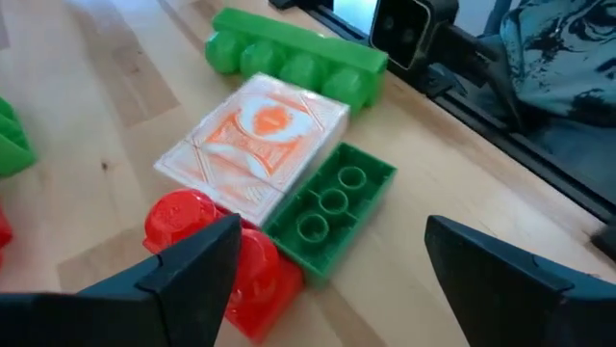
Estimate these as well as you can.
How much further along its pointing direction must the tool tip go to reach the level of the green brick at (313, 227) in millimetres?

About 16 millimetres.

Estimate the left/right move needed to align the gripper with the green brick at (313, 227). Measure in millimetres.

Left: 9 millimetres.

